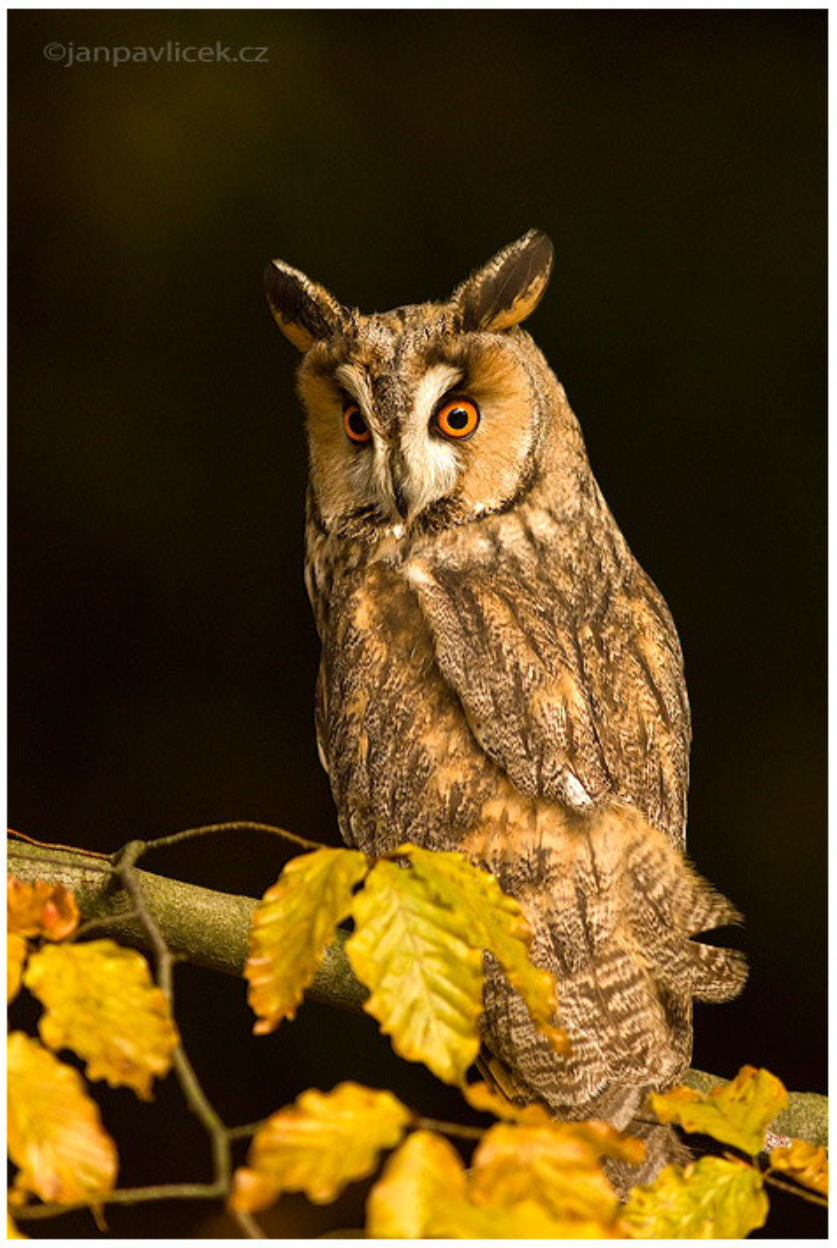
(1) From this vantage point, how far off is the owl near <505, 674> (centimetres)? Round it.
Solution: Close to 63cm.
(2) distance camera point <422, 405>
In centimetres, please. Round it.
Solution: I'd say 61cm.
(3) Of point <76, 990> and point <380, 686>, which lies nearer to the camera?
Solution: Point <76, 990> is in front.
